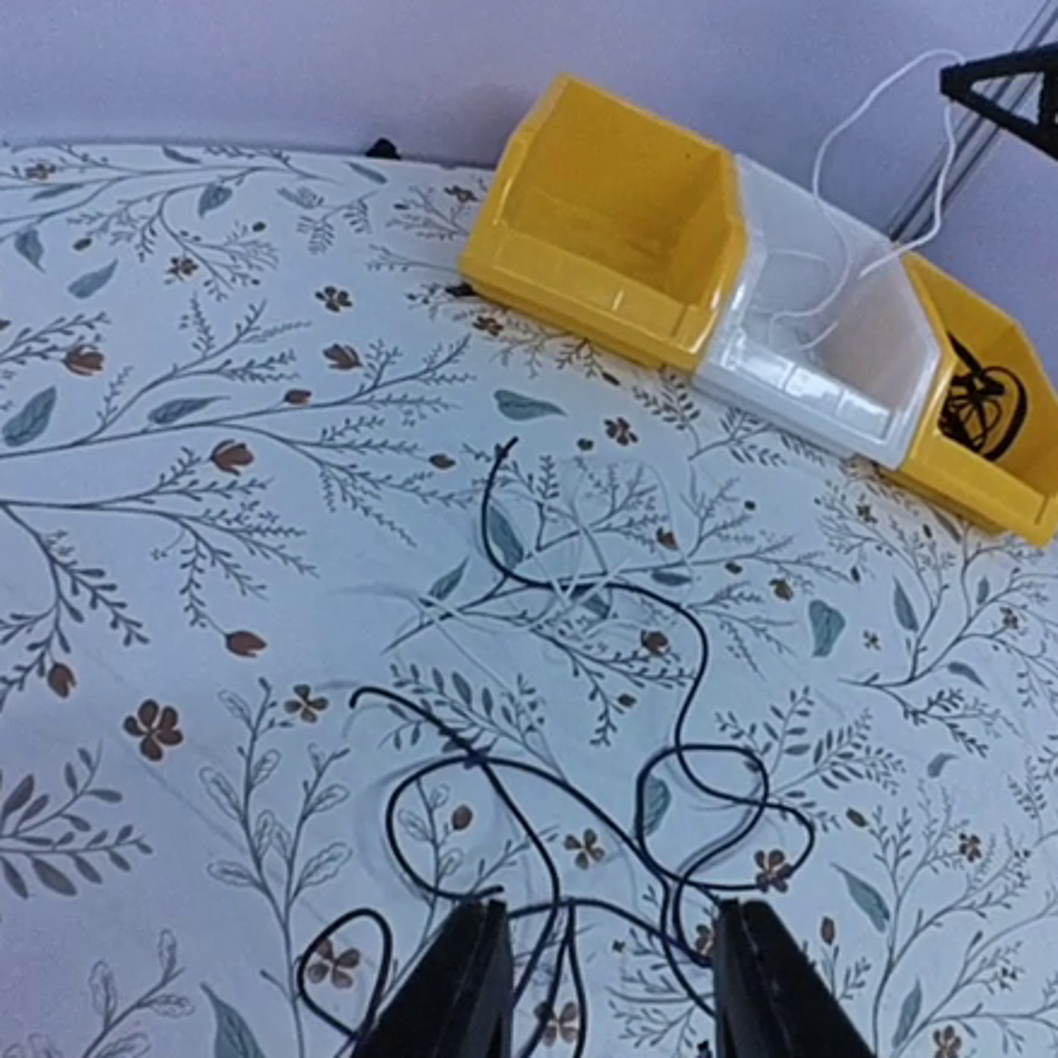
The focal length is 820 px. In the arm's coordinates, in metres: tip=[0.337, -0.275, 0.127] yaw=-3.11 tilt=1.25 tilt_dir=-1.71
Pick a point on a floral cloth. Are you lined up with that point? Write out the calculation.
Floral cloth: pixel (189, 398)
Spot straight below the gripper: (396, 1032)
Gap right in the image ≈ -0.111 m
Gap up in the image ≈ 0.193 m
Image right, in the arm's axes = (cos(yaw), sin(yaw)) = (cos(-3.11), sin(-3.11)) = (-1.000, -0.032)
Image up, in the arm's axes = (-sin(yaw), cos(yaw)) = (0.032, -1.000)
Move = gap right * image right + gap up * image up = -0.111 * (-1.000, -0.032) + 0.193 * (0.032, -1.000) = (0.117, -0.189) m
Target = tip + move = (0.337, -0.275) + (0.117, -0.189) = (0.454, -0.464) m
Distance to move = sqrt(0.117^2 + (-0.189)^2) = 0.222 m
Lined up (within 0.02 m)? 0.222 >= 0.02, so no
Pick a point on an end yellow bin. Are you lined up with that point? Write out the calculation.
End yellow bin: pixel (1018, 492)
Spot straight below the gripper: (396, 1032)
Gap right in the image ≈ 0.293 m
Gap up in the image ≈ 0.278 m
Image right, in the arm's axes = (cos(yaw), sin(yaw)) = (cos(-3.11), sin(-3.11)) = (-1.000, -0.032)
Image up, in the arm's axes = (-sin(yaw), cos(yaw)) = (0.032, -1.000)
Move = gap right * image right + gap up * image up = 0.293 * (-1.000, -0.032) + 0.278 * (0.032, -1.000) = (-0.284, -0.287) m
Target = tip + move = (0.337, -0.275) + (-0.284, -0.287) = (0.053, -0.562) m
Distance to move = sqrt((-0.284)^2 + (-0.287)^2) = 0.404 m
Lined up (within 0.02 m)? 0.404 >= 0.02, so no
